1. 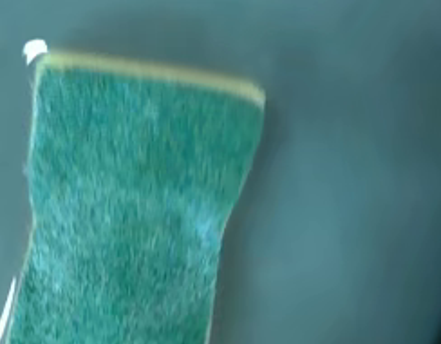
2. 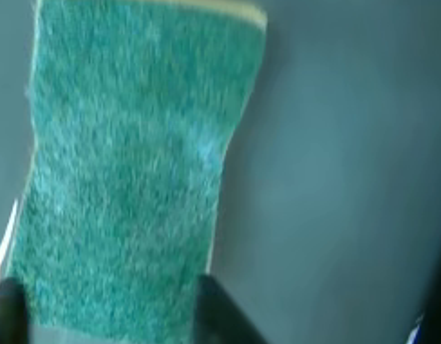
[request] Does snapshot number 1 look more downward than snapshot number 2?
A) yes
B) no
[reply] B
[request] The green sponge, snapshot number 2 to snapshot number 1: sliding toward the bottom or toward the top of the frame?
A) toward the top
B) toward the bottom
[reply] B
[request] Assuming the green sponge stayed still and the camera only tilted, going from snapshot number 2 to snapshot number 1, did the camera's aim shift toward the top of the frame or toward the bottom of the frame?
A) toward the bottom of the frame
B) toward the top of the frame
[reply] B
